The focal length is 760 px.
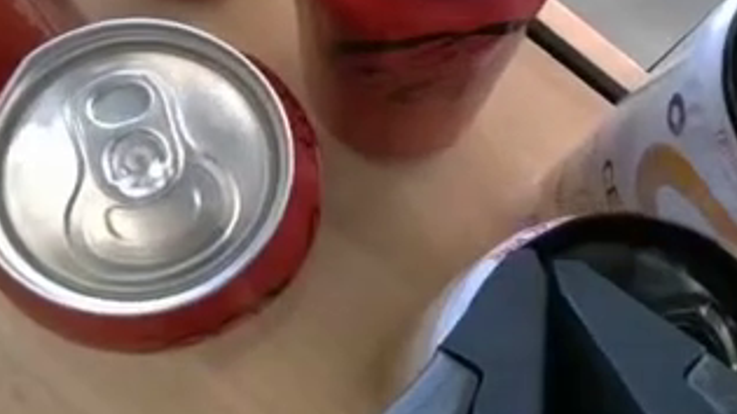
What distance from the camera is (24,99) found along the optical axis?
5.60 inches

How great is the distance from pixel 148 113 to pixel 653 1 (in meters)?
1.307

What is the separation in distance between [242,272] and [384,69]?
6.6cm

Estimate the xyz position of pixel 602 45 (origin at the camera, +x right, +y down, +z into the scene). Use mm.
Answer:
(89, -61, 275)

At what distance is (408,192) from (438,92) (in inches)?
3.21

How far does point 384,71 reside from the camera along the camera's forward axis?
0.604 feet

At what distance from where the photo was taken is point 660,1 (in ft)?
4.188

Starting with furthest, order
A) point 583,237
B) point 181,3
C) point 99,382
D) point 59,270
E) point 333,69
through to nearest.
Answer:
point 181,3 → point 99,382 → point 333,69 → point 59,270 → point 583,237

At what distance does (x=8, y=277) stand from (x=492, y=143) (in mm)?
178

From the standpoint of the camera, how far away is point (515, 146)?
0.913 ft

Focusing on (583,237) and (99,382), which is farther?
(99,382)

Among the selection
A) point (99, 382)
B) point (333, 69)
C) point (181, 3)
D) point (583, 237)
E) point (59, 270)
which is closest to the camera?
point (583, 237)

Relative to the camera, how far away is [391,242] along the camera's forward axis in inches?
10.70

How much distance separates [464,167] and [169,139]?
5.96 inches

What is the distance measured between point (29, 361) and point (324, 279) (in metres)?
0.117

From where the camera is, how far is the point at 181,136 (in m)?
0.143

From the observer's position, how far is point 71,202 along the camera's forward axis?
0.140 meters

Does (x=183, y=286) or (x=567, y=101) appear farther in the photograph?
(x=567, y=101)

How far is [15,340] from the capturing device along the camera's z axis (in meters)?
0.304

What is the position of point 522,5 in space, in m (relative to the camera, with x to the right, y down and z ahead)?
(0.035, -0.045, 0.164)

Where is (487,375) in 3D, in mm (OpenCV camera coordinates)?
(11, 15, 69)

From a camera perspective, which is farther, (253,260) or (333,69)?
(333,69)

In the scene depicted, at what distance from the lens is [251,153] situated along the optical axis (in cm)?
14.4
